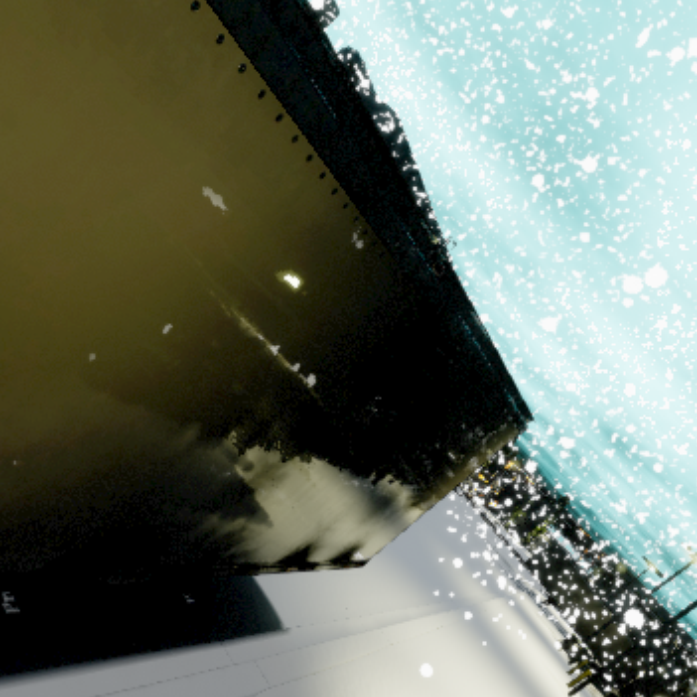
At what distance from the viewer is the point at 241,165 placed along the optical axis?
87.9 inches

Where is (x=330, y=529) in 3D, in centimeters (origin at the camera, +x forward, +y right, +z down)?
(596, -19, 176)

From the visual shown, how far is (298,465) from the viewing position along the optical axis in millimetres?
4366

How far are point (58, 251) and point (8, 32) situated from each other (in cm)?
63

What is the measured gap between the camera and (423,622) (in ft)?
44.9

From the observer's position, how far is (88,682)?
4.36 meters

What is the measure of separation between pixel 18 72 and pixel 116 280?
75 cm

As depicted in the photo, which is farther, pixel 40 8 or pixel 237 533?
pixel 237 533

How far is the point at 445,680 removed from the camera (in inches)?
465

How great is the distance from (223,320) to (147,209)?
727 millimetres

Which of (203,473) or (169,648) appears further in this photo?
(169,648)

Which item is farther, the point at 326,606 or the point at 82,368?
the point at 326,606

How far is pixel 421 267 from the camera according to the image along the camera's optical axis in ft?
11.4

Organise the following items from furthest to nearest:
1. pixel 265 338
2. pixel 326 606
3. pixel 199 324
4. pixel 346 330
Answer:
pixel 326 606 → pixel 346 330 → pixel 265 338 → pixel 199 324

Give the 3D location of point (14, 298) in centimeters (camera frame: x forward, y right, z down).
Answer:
(198, -107, -15)

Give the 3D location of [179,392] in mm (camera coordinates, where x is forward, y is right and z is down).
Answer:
(2885, -793, 213)

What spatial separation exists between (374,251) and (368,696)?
7205 millimetres

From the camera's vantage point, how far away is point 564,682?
2704cm

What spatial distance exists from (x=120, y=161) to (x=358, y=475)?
383 cm

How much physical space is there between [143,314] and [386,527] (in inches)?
216

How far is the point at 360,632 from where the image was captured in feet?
34.2

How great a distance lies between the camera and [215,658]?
6074 mm

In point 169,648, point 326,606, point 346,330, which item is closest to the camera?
point 346,330
